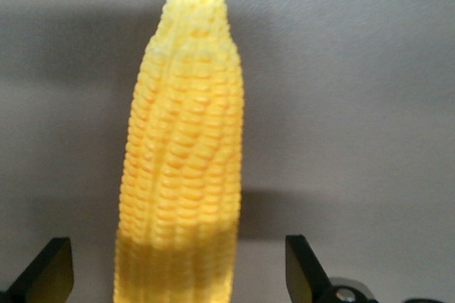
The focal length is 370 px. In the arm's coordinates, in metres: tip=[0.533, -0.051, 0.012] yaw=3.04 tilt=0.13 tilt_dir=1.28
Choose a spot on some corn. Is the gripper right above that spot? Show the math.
Corn: at (179, 204)
Spot straight below the gripper: (179, 242)
Error right in the picture ≈ 0.003 m
Error up in the picture ≈ 0.036 m
Picture right, in the arm's axes = (cos(yaw), sin(yaw)) = (cos(3.04), sin(3.04)) = (-0.995, 0.101)
Picture up, in the arm's axes = (-sin(yaw), cos(yaw)) = (-0.101, -0.995)
Move = error right × picture right + error up × picture up = 0.003 × (-0.995, 0.101) + 0.036 × (-0.101, -0.995) = (-0.007, -0.036) m
Goal = tip + move = (0.533, -0.051) + (-0.007, -0.036) = (0.526, -0.087) m
Length of the move = √((-0.007)² + (-0.036)²) = 0.037 m
Lined up (within 0.02 m)? 0.037 ≥ 0.02, so no
